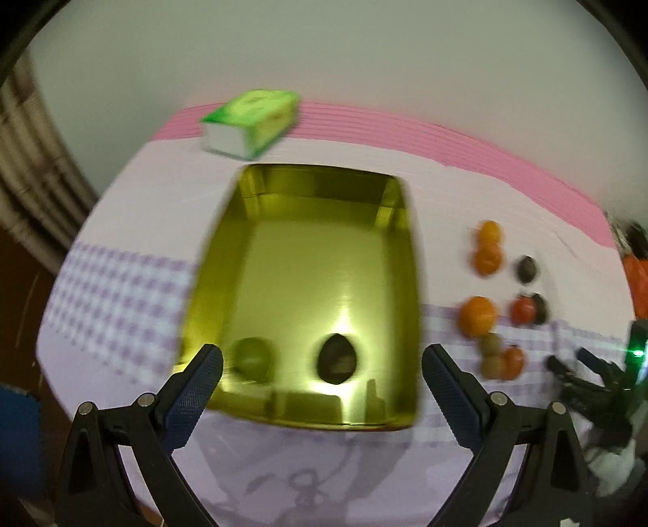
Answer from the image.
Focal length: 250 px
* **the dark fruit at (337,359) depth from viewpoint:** 175 mm
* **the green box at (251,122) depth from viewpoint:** 269 mm
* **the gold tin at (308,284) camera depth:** 230 mm
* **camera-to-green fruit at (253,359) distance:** 167 mm
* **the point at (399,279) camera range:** 238 mm
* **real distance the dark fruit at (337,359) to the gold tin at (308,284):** 80 mm
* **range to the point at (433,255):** 254 mm
